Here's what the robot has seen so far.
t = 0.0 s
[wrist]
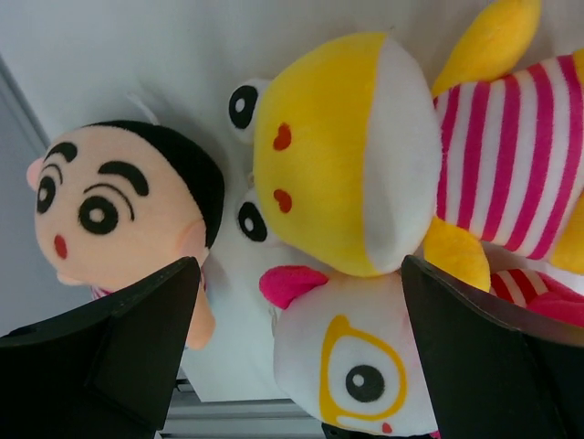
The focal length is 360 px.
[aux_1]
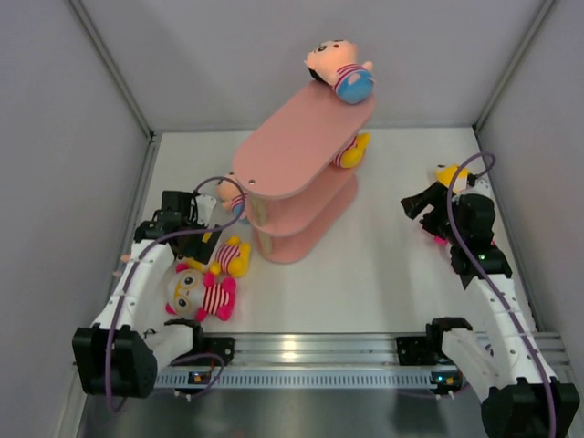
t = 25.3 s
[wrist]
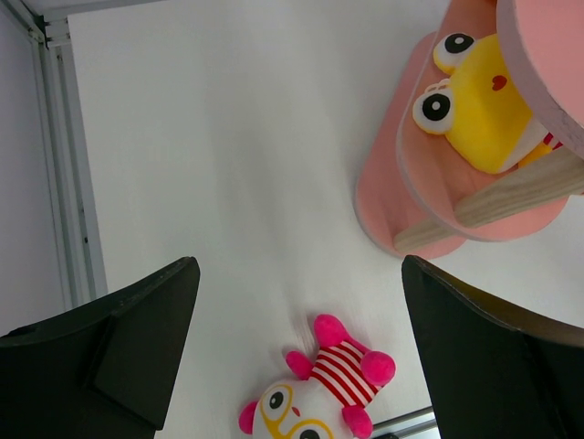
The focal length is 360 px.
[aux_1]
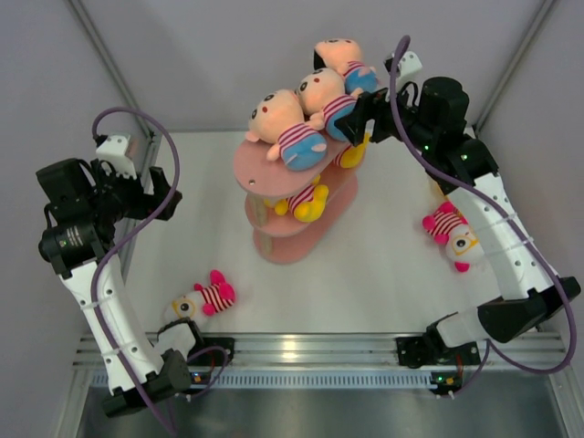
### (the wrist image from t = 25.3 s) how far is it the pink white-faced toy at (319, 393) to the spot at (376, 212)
Approximately 24.5 cm

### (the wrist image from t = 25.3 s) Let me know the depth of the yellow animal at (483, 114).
Approximately 28.5 cm

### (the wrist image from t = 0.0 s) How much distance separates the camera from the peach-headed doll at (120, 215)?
Approximately 18.1 cm

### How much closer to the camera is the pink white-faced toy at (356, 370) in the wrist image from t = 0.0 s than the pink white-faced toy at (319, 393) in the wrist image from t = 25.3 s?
21.2 cm

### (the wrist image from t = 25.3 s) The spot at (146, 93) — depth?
Approximately 54.3 cm

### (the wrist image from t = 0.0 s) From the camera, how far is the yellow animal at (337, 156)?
Approximately 14.2 cm

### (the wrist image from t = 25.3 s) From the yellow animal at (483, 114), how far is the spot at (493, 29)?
Approximately 15.5 cm

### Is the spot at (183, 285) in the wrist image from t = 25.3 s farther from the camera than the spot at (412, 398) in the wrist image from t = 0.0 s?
No

